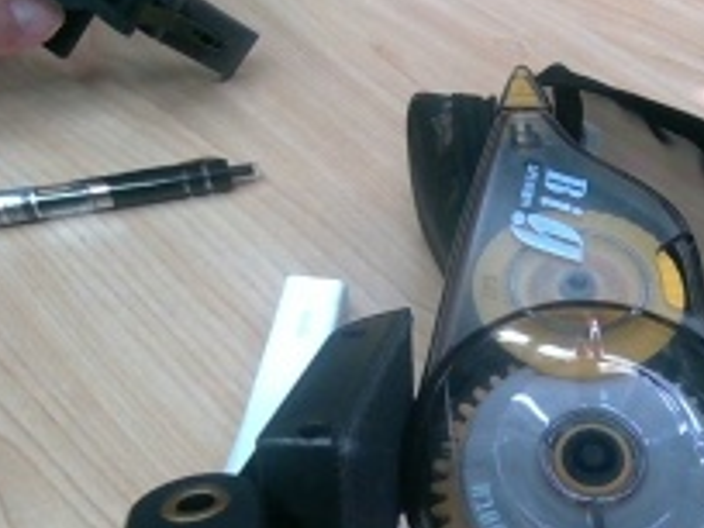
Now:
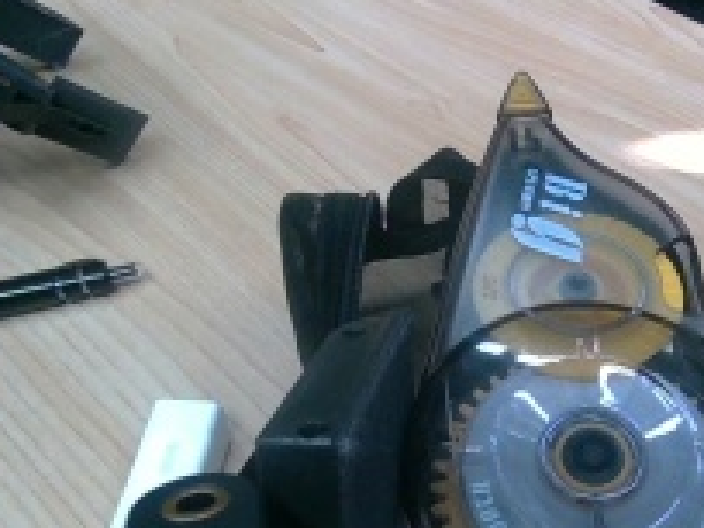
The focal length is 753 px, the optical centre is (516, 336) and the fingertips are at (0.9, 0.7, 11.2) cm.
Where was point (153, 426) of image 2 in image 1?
[287, 297]
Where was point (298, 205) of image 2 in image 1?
[425, 103]
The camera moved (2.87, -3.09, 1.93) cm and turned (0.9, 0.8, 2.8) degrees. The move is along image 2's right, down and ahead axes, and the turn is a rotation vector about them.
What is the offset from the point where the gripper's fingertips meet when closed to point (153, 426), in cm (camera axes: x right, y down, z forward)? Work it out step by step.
In image 1: (287, 297)
Lens distortion: small
Without the rotation = (287, 297) rotated by (-0.9, -0.8, -2.8) degrees = (274, 320)
Parallax in x = 274 - 153 = 121 px
Pixels from centre = 274 - 516 = -242 px
Depth = (focal length * move right - pixels from centre * move ahead) / parallax = (753 * 2.87 - (-242) * 1.93) / 121 = (2161.11 - (-467.06)) / 121 = 2628.17 / 121 = 21.7 cm
Right of the camera = (x - centre x) * depth / focal length = (153 - 516) * 21.7 / 753 = -10.5 cm
Down from the camera = (y - centre y) * depth / focal length = (426 - 336) * 21.7 / 753 = 2.6 cm
From the fingertips = (right, down, depth) - fingertips = (-10.5, 2.6, 21.7) - (0.9, 0.7, 11.2) = (-11.4, 1.9, 10.5) cm
Between the fingers? no
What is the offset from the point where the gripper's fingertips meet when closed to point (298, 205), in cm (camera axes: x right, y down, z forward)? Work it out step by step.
In image 1: (425, 103)
Lens distortion: small
Without the rotation = (425, 103) rotated by (-0.9, -0.8, -2.8) degrees = (404, 120)
Parallax in x = 404 - 298 = 106 px
Pixels from centre = 404 - 516 = -112 px
Depth = (focal length * move right - pixels from centre * move ahead) / parallax = (753 * 2.87 - (-112) * 1.93) / 106 = (2161.11 - (-216.16)) / 106 = 2377.27 / 106 = 22.4 cm
Right of the camera = (x - centre x) * depth / focal length = (298 - 516) * 22.4 / 753 = -6.5 cm
Down from the camera = (y - centre y) * depth / focal length = (205 - 336) * 22.4 / 753 = -3.9 cm
From the fingertips = (right, down, depth) - fingertips = (-6.5, -3.9, 22.4) - (0.9, 0.7, 11.2) = (-7.4, -4.6, 11.2) cm
Between the fingers? no
